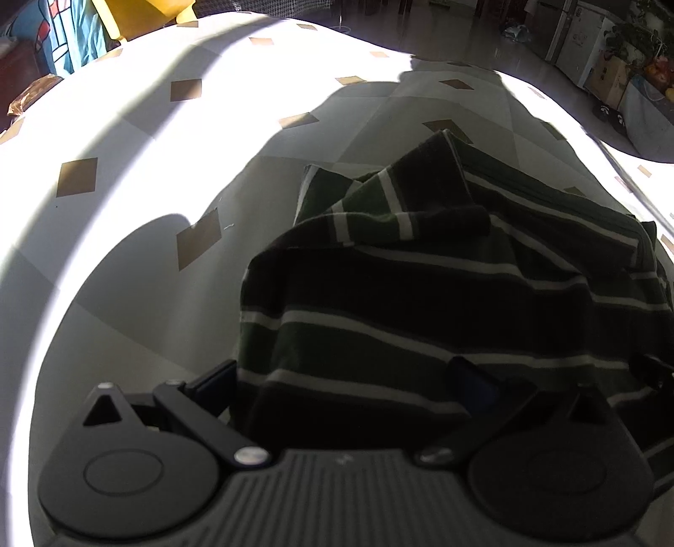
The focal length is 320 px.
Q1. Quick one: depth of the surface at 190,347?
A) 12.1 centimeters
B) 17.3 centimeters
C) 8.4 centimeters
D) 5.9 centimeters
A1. B

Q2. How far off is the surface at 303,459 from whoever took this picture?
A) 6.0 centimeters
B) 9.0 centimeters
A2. A

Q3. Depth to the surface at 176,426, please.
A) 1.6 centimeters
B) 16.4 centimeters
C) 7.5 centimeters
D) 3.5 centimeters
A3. C

